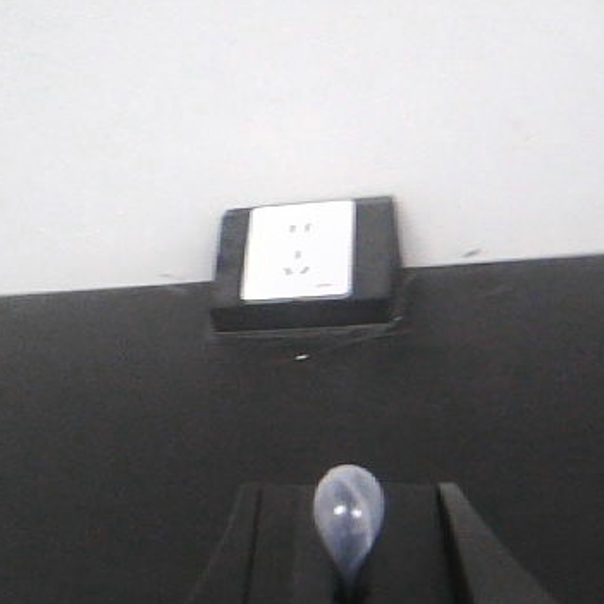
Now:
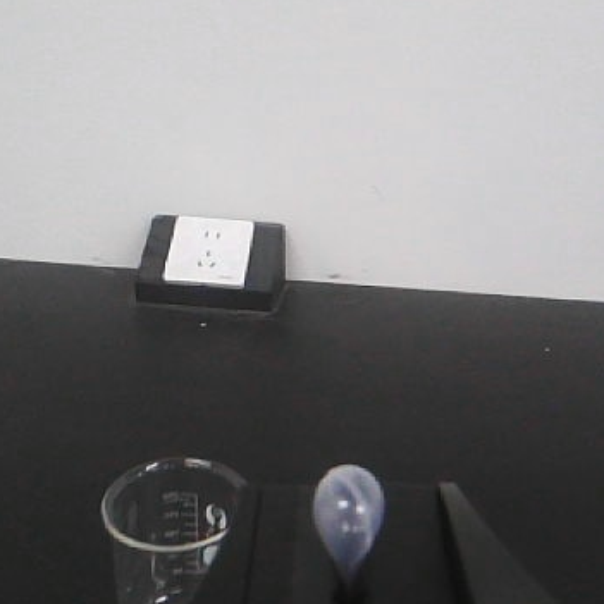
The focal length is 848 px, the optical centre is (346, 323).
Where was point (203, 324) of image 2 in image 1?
[303, 356]
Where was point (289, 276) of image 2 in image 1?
[411, 263]
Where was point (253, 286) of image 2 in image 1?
[361, 292]
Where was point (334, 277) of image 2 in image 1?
[473, 255]
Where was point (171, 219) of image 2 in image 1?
[245, 214]
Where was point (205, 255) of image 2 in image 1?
[294, 258]
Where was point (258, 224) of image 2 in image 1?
[360, 202]
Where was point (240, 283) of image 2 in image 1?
[343, 290]
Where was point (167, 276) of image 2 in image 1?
[247, 294]
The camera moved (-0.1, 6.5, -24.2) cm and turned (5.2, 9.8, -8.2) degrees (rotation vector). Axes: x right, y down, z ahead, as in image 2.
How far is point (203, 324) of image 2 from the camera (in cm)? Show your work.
In image 1: (303, 356)
Lens distortion: small
Corrected for the turn = (303, 356) rotated by (-5.2, -9.8, 8.2) degrees = (144, 418)
Disparity in y = 418 - 324 = 94 px
Pixels from centre = 418 - 323 = 95 px
Depth = (focal length · move down - pixels from centre · move ahead) / disparity = (848 · 6.5 - 95 · (-24.2)) / 94 = (5512 - (-2299)) / 94 = 7811 / 94 = 83.1 cm
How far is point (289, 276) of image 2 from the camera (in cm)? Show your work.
In image 1: (411, 263)
Lens distortion: small
Corrected for the turn = (411, 263) rotated by (-5.2, -9.8, 8.2) degrees = (268, 339)
Disparity in y = 339 - 276 = 63 px
Pixels from centre = 339 - 323 = 16 px
Depth = (focal length · move down - pixels from centre · move ahead) / disparity = (848 · 6.5 - 16 · (-24.2)) / 63 = (5512 - (-387.2)) / 63 = 5899.2 / 63 = 93.6 cm
